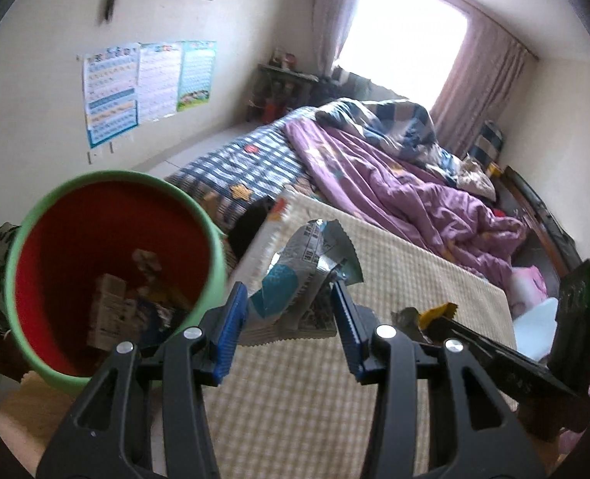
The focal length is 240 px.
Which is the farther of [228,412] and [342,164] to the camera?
[342,164]

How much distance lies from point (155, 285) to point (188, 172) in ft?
2.223

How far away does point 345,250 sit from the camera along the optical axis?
13.9cm

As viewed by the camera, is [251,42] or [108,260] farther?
[251,42]

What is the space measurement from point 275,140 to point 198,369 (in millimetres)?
1326

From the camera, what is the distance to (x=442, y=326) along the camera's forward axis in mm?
149

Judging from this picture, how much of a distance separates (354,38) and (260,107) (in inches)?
55.07

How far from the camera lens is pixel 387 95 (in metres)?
2.173

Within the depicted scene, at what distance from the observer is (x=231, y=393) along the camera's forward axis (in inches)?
6.55

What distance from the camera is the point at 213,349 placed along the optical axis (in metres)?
0.071

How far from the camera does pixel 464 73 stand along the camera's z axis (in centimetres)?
156.5

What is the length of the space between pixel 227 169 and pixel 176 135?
113.4 centimetres

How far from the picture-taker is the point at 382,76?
2.081 meters

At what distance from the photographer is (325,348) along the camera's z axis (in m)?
0.221

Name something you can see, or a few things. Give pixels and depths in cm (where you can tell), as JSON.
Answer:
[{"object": "bed", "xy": [387, 178]}, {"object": "crumpled blue wrapper", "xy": [307, 263], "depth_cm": 10.9}, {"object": "green bin", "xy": [110, 271], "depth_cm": 26.8}]

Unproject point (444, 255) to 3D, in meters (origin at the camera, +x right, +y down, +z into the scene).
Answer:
(0.677, 0.078, 0.923)

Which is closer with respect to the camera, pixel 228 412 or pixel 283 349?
pixel 228 412

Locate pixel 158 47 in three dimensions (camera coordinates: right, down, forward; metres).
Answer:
(-0.861, -1.197, 0.933)
